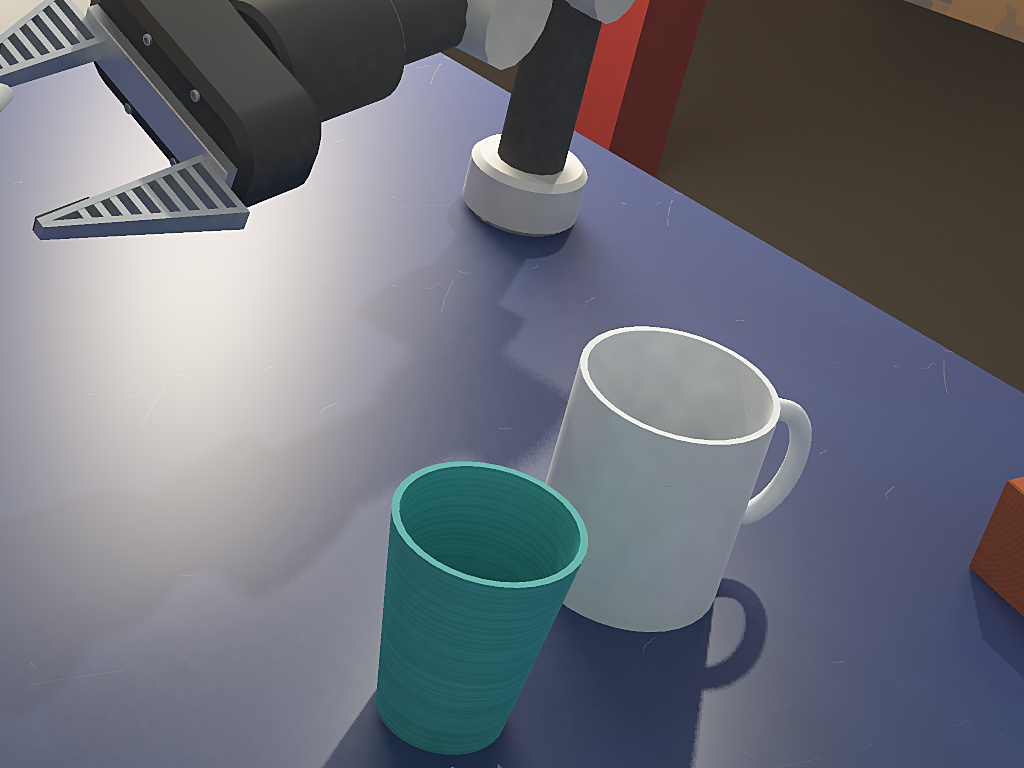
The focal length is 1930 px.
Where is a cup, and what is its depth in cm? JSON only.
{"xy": [463, 621], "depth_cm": 70.9}
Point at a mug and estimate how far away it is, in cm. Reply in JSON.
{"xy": [664, 481], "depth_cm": 80.2}
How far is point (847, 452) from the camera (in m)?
1.008
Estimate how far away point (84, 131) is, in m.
1.118
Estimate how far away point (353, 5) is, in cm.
84.2
